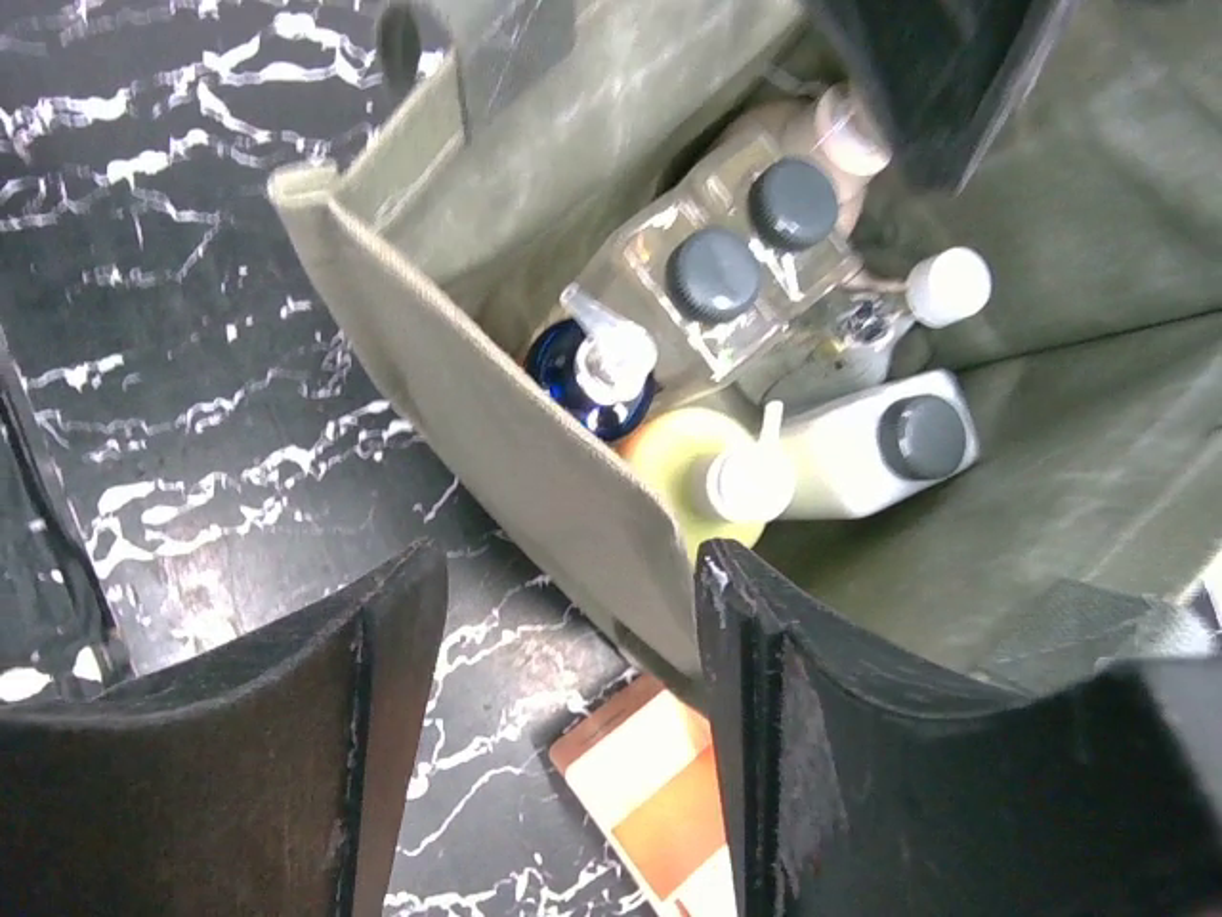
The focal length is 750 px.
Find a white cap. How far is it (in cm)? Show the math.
Position in the image: (951, 281)
Edges: (909, 303), (987, 271)
Apparent size = sqrt((987 - 909)^2 + (303 - 271)^2) = 84 px
Real size ≈ 3.6 cm
Depth = focal length * real size / apparent size = 750 * 3.6 / 84 = 32.1 cm
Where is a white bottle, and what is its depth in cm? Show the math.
Position in the image: (867, 449)
Edges: (852, 395), (891, 505)
Apparent size = sqrt((891 - 852)^2 + (505 - 395)^2) = 117 px
Real size ≈ 5.0 cm
Depth = focal length * real size / apparent size = 750 * 5.0 / 117 = 32.1 cm
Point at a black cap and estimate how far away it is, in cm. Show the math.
Position in the image: (791, 199)
Edges: (767, 168), (816, 241)
Apparent size = sqrt((816 - 767)^2 + (241 - 168)^2) = 88 px
Real size ≈ 3.4 cm
Depth = focal length * real size / apparent size = 750 * 3.4 / 88 = 29.0 cm
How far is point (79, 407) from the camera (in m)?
0.367
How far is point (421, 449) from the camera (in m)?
0.416
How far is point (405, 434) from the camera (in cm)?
41.4
